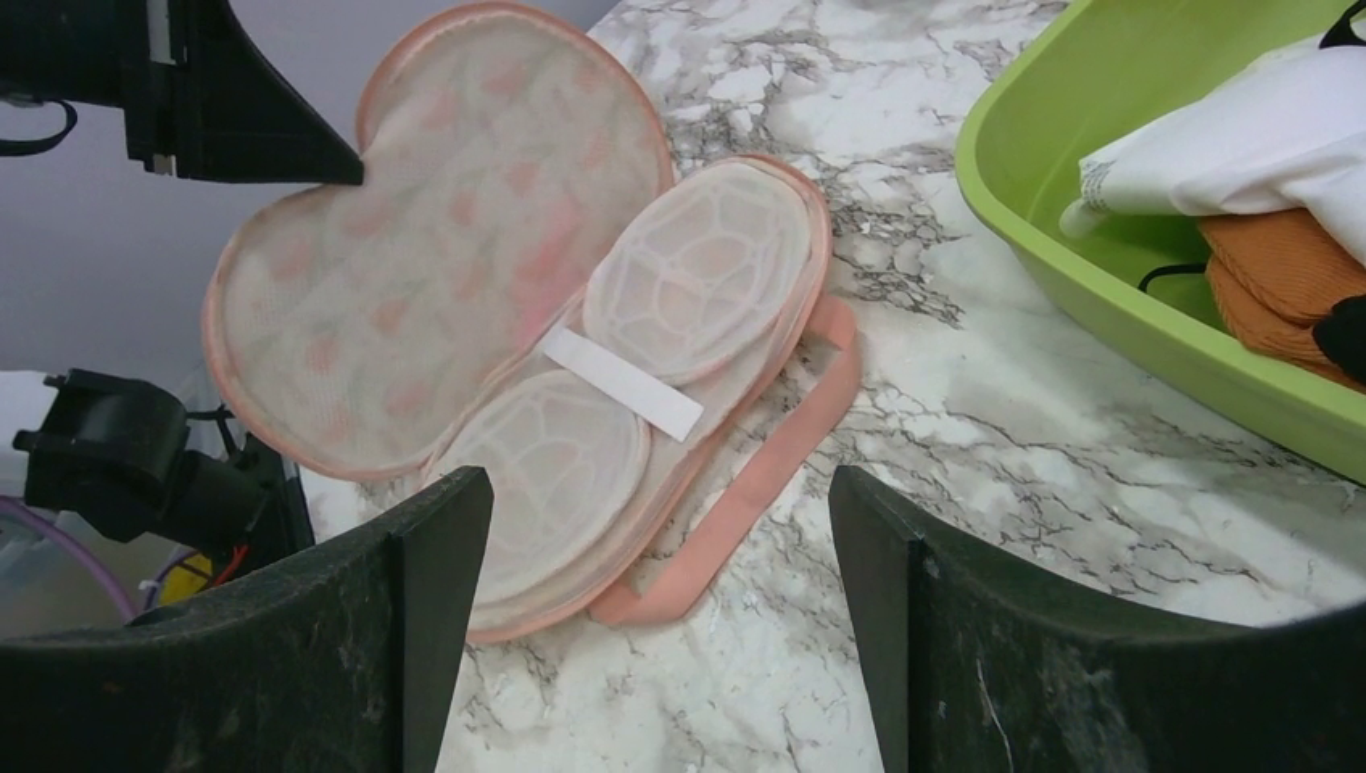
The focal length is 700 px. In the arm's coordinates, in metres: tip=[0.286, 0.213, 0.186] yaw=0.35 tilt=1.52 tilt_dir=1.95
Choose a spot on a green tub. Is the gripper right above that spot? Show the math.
Green tub: pixel (1131, 57)
Spot straight below the gripper: (866, 671)
Error right in the picture ≈ 0.176 m
Error up in the picture ≈ 0.235 m
Picture right, in the arm's axes = (cos(yaw), sin(yaw)) = (cos(0.35), sin(0.35)) = (0.939, 0.343)
Picture up, in the arm's axes = (-sin(yaw), cos(yaw)) = (-0.343, 0.939)
Move = error right · picture right + error up · picture up = 0.176 · (0.939, 0.343) + 0.235 · (-0.343, 0.939) = (0.085, 0.281) m
New position = tip + move = (0.286, 0.213) + (0.085, 0.281) = (0.371, 0.494) m
Length of the move = √(0.085² + 0.281²) = 0.294 m
Lined up (within 0.02 m)? 0.294 ≥ 0.02, so no
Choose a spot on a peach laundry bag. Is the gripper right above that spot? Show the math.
Peach laundry bag: pixel (524, 313)
Spot straight below the gripper: (866, 671)
Error right in the picture ≈ -0.182 m
Error up in the picture ≈ 0.245 m
Picture right, in the arm's axes = (cos(yaw), sin(yaw)) = (cos(0.35), sin(0.35)) = (0.939, 0.343)
Picture up, in the arm's axes = (-sin(yaw), cos(yaw)) = (-0.343, 0.939)
Move = error right · picture right + error up · picture up = -0.182 · (0.939, 0.343) + 0.245 · (-0.343, 0.939) = (-0.255, 0.168) m
New position = tip + move = (0.286, 0.213) + (-0.255, 0.168) = (0.031, 0.381) m
Length of the move = √((-0.255)² + 0.168²) = 0.305 m
Lined up (within 0.02 m)? 0.305 ≥ 0.02, so no
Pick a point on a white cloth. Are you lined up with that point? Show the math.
White cloth: pixel (1258, 152)
Spot straight below the gripper: (866, 671)
Error right in the picture ≈ 0.169 m
Error up in the picture ≈ 0.114 m
Picture right, in the arm's axes = (cos(yaw), sin(yaw)) = (cos(0.35), sin(0.35)) = (0.939, 0.343)
Picture up, in the arm's axes = (-sin(yaw), cos(yaw)) = (-0.343, 0.939)
Move = error right · picture right + error up · picture up = 0.169 · (0.939, 0.343) + 0.114 · (-0.343, 0.939) = (0.120, 0.165) m
New position = tip + move = (0.286, 0.213) + (0.120, 0.165) = (0.406, 0.378) m
Length of the move = √(0.120² + 0.165²) = 0.204 m
Lined up (within 0.02 m)? 0.204 ≥ 0.02, so no
